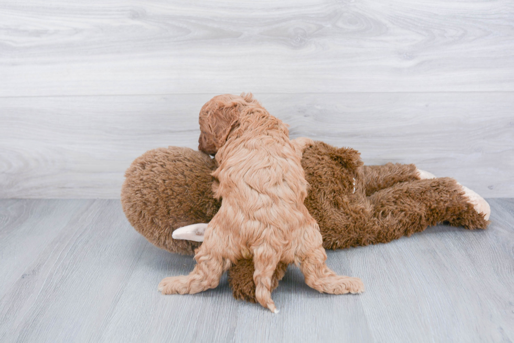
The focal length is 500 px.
the brown plush toy est. width = 23.9 centimeters
the brown plush toy estimated length = 60.3 centimeters
Euclidean distance the brown plush toy at (328, 201) to the apricot puppy at (257, 203) = 18.8 centimeters
greater camera distance (the brown plush toy, the apricot puppy) = the brown plush toy
